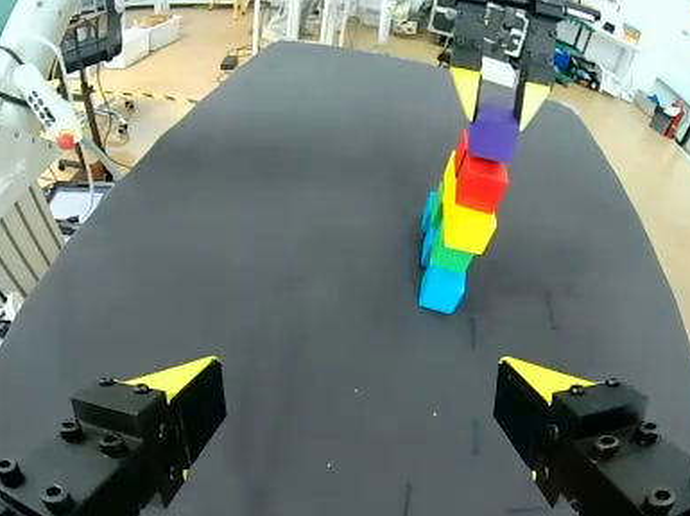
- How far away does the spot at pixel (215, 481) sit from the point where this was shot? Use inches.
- 7.8 in.
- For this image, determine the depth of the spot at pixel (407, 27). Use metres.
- 3.309 m.
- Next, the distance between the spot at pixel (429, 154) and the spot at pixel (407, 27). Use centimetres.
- 363.5 cm.
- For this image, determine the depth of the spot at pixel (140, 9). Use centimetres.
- 361.3 cm.
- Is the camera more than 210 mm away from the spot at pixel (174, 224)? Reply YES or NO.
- YES.
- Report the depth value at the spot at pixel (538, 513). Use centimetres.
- 19.3 cm.
